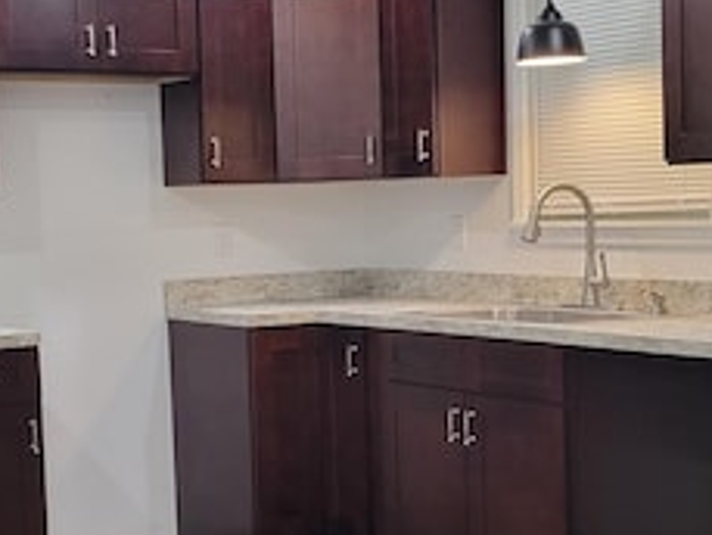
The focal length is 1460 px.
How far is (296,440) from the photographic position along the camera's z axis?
4841 mm

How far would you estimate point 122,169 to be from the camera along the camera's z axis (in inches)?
199

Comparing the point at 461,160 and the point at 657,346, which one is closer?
the point at 657,346

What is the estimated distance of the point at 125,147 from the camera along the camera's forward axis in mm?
5060

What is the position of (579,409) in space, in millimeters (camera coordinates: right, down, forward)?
(600, 381, 3937)

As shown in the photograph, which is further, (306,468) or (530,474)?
(306,468)

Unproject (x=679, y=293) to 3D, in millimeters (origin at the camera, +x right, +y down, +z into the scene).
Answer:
(956, 79, 4357)

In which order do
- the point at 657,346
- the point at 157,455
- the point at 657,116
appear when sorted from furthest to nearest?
the point at 157,455 > the point at 657,116 > the point at 657,346

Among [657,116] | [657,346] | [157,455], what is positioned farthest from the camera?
[157,455]

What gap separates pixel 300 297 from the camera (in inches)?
214

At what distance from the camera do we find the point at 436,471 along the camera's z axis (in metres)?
4.40

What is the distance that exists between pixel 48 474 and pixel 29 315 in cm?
55

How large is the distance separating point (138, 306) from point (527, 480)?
1.68m

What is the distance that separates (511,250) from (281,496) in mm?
1127

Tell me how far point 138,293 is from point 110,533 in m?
0.84

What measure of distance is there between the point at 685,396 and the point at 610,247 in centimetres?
62

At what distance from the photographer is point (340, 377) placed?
4.85 m

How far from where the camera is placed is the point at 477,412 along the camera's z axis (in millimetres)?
4236

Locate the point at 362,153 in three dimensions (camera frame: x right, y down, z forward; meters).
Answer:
(0.02, -0.38, 4.93)

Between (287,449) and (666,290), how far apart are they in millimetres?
1341

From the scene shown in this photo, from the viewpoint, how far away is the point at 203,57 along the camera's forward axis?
4.88m

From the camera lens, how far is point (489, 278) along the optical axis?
198 inches

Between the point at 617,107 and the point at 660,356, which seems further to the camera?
the point at 617,107
